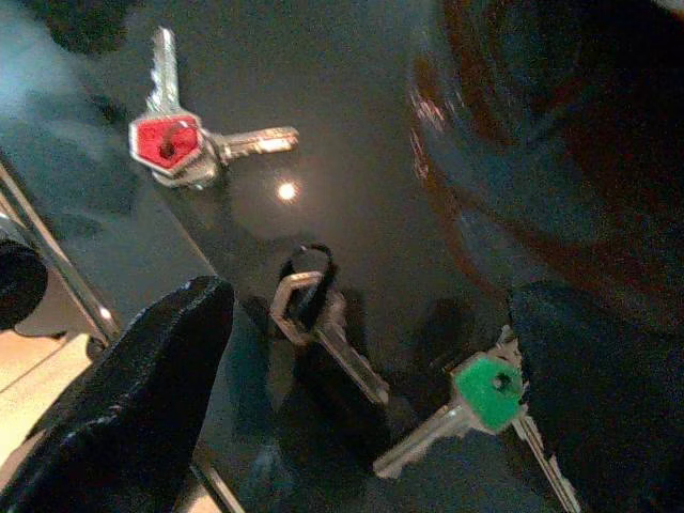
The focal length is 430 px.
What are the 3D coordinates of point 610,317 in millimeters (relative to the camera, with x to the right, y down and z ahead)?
(49, 12, 77)

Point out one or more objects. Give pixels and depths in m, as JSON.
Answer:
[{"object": "black key", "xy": [311, 322], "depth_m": 0.118}, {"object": "green-capped key", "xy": [486, 390], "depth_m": 0.118}]

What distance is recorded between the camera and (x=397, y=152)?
0.449 ft

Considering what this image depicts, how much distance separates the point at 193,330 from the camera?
80 mm

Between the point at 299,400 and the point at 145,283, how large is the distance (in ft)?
0.179

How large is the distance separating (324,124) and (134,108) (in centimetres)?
6.0

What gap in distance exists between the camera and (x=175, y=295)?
86mm

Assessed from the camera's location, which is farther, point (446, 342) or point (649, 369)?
point (446, 342)

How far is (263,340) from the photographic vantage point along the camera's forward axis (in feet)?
0.401

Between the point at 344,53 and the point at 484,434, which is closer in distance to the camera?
the point at 484,434

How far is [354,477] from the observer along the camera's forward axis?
0.115 meters

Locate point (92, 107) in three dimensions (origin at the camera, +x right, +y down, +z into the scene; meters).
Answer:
(-0.077, -0.045, 0.133)

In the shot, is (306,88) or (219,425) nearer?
(219,425)

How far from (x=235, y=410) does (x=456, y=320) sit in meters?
0.067

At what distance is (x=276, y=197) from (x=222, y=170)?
18mm

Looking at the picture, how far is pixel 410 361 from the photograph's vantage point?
0.123 meters

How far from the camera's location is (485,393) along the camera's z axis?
11.8cm

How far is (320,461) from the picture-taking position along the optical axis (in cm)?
11.5
